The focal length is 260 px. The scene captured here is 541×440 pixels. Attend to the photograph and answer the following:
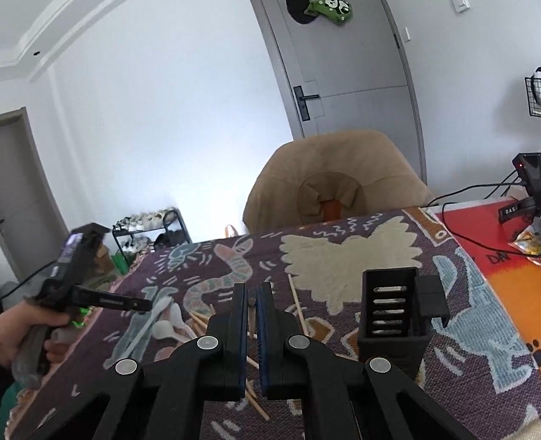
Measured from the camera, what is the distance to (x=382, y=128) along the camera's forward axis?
5.070 ft

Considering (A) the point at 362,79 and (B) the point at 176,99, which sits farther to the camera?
(B) the point at 176,99

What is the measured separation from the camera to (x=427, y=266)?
345 millimetres

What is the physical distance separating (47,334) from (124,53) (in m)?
2.123

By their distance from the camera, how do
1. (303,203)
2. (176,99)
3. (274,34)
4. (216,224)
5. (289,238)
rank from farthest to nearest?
(216,224) > (176,99) > (274,34) > (303,203) > (289,238)

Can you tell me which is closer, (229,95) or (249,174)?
(229,95)

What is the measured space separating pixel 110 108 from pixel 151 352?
211.0cm

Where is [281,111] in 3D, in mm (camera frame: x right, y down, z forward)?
(79, -698, 1602)

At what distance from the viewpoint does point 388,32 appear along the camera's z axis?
1.246 meters

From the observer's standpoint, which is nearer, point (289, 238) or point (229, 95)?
point (289, 238)

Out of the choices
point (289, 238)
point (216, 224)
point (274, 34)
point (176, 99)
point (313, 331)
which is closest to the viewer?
point (313, 331)

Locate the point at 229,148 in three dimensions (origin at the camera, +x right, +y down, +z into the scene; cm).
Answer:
(-27.9, -49.4, 175.6)

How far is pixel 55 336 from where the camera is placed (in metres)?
0.208

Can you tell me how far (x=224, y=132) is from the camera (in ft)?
5.612

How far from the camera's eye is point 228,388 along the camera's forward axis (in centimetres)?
6.5

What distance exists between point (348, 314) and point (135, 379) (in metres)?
0.300

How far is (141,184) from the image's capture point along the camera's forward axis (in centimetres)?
197.1

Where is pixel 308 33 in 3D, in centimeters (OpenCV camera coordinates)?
(26.3, -117.1, 134.6)

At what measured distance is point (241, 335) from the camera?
0.087 m

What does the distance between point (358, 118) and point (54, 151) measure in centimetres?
279.9

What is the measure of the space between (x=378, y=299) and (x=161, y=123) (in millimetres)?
1931

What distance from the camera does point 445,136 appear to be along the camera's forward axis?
1150 millimetres

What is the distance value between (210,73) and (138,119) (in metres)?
0.677
